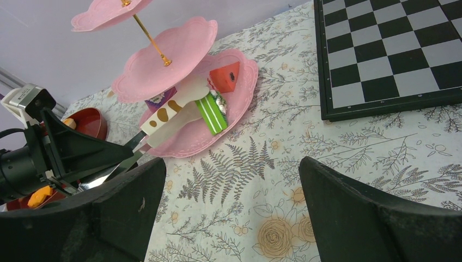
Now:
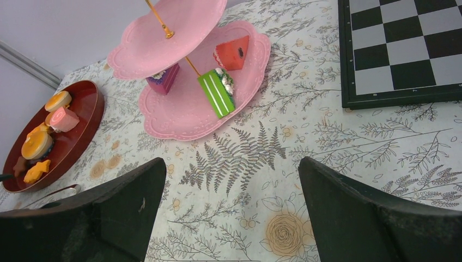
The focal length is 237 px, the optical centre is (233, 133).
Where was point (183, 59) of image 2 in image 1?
[180, 83]
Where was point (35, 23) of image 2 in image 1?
[45, 58]
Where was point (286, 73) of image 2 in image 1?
[273, 93]
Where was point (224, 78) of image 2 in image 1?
[218, 99]
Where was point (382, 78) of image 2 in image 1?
[354, 93]
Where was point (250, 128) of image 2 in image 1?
[242, 143]
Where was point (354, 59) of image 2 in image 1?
[330, 78]
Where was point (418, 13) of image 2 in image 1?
[381, 38]
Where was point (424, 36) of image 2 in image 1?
[388, 56]
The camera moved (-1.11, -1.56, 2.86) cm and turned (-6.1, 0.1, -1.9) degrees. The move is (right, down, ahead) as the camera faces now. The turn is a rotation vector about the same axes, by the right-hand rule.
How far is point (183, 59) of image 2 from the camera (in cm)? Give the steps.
In image 1: (180, 83)
Lens distortion: small
Corrected for the turn = (180, 83) rotated by (6.1, -0.1, 1.9) degrees = (180, 54)
Parallax in y = 54 - 59 = -5 px, too small to triangulate
Estimated depth ≈ 48.2 cm
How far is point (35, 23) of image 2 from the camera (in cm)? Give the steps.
In image 1: (45, 58)
Lens distortion: small
Corrected for the turn = (45, 58) rotated by (6.1, -0.1, 1.9) degrees = (39, 22)
Parallax in x = 39 - 35 = 4 px, too small to triangulate
Estimated depth ≈ 60.6 cm
